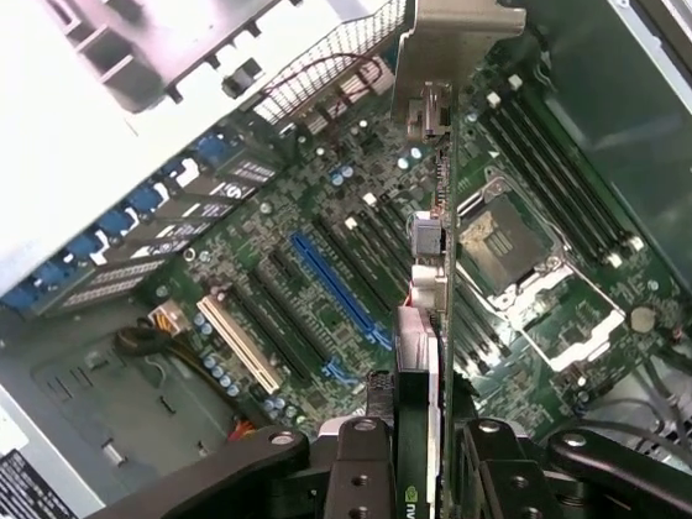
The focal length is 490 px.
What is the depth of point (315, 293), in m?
0.366
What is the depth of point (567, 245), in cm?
36.1
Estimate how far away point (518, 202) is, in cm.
36.4
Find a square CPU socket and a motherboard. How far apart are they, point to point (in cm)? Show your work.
Square CPU socket: pixel (498, 242), depth ≈ 36.6 cm
Motherboard: pixel (287, 294), depth ≈ 36.6 cm
Offset across the image ≈ 16.3 cm
Depth offset = 36.6 − 36.6 = 0.0 cm
Straight-line distance = √(offset across the image² + depth offset²) = √(16.3² + 0.0²) = 16.3 cm
